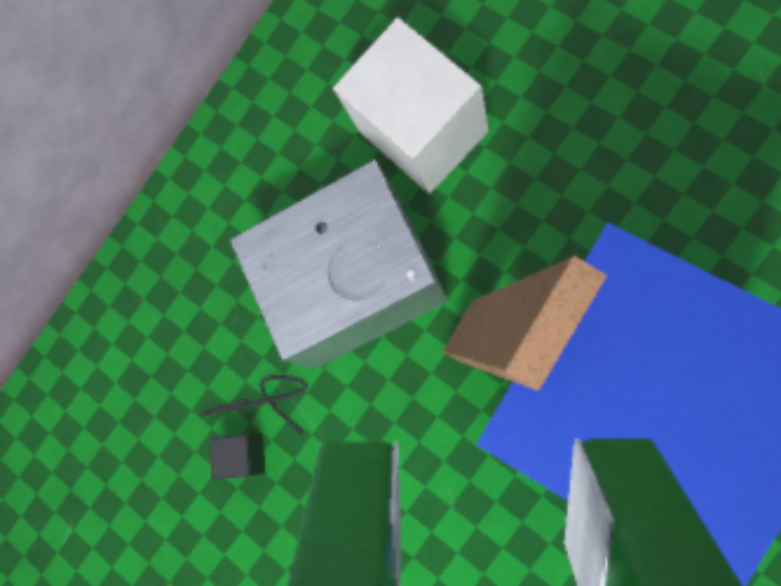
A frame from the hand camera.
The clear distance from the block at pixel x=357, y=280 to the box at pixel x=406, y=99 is 1.6 centimetres.
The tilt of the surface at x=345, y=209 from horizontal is 0°.
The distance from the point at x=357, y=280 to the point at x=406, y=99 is 11.9 centimetres.
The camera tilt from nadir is 17°.
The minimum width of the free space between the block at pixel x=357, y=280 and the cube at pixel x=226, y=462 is 6.2 centimetres.
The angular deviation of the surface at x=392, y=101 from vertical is 90°.
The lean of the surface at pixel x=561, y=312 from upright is 76°.
